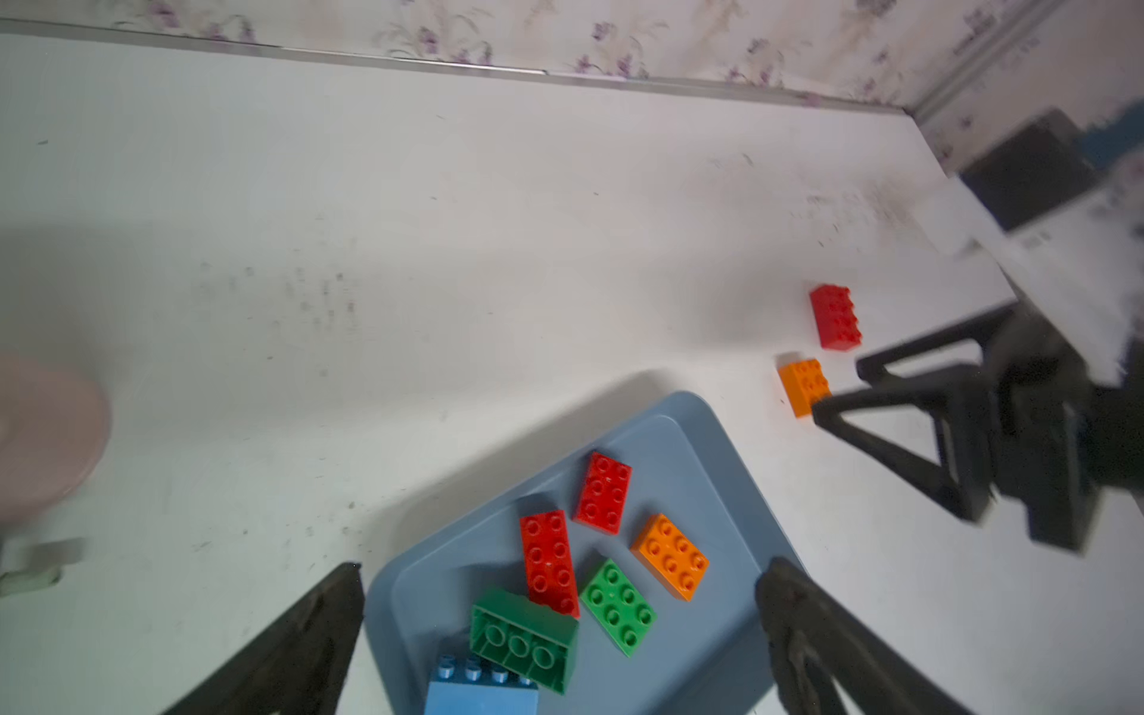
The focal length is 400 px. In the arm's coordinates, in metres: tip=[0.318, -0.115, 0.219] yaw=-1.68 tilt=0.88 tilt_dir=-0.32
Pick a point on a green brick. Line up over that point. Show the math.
Green brick: pixel (522, 634)
Where the gripper would land: (493, 544)
Gap right in the picture: about 0.017 m
Gap up in the picture: about -0.044 m
Picture right, in the arm's axes = (cos(yaw), sin(yaw)) = (cos(-1.68), sin(-1.68)) = (-0.109, -0.994)
Picture up, in the arm's axes = (-sin(yaw), cos(yaw)) = (0.994, -0.109)
Move = gap right * picture right + gap up * picture up = 0.017 * (-0.109, -0.994) + (-0.044) * (0.994, -0.109) = (-0.046, -0.012) m
Target = tip + move = (0.318, -0.115) + (-0.046, -0.012) = (0.272, -0.127) m
Distance to move = sqrt((-0.046)^2 + (-0.012)^2) = 0.048 m
Lined up before moving (within 0.02 m)? 0.048 >= 0.02, so no
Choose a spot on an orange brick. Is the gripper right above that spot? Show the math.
Orange brick: pixel (665, 552)
Where the gripper would land: (493, 544)
Gap right in the picture: about 0.122 m
Gap up in the picture: about -0.007 m
Picture right, in the arm's axes = (cos(yaw), sin(yaw)) = (cos(-1.68), sin(-1.68)) = (-0.109, -0.994)
Picture up, in the arm's axes = (-sin(yaw), cos(yaw)) = (0.994, -0.109)
Move = gap right * picture right + gap up * picture up = 0.122 * (-0.109, -0.994) + (-0.007) * (0.994, -0.109) = (-0.020, -0.121) m
Target = tip + move = (0.318, -0.115) + (-0.020, -0.121) = (0.298, -0.236) m
Distance to move = sqrt((-0.020)^2 + (-0.121)^2) = 0.123 m
Lined up (within 0.02 m)? 0.123 >= 0.02, so no
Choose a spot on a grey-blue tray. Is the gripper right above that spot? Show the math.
Grey-blue tray: pixel (697, 666)
Where the gripper would land: (493, 544)
Gap right in the picture: about 0.151 m
Gap up in the picture: about -0.078 m
Picture right, in the arm's axes = (cos(yaw), sin(yaw)) = (cos(-1.68), sin(-1.68)) = (-0.109, -0.994)
Picture up, in the arm's axes = (-sin(yaw), cos(yaw)) = (0.994, -0.109)
Move = gap right * picture right + gap up * picture up = 0.151 * (-0.109, -0.994) + (-0.078) * (0.994, -0.109) = (-0.094, -0.142) m
Target = tip + move = (0.318, -0.115) + (-0.094, -0.142) = (0.224, -0.257) m
Distance to move = sqrt((-0.094)^2 + (-0.142)^2) = 0.170 m
Lined up (within 0.02 m)? 0.170 >= 0.02, so no
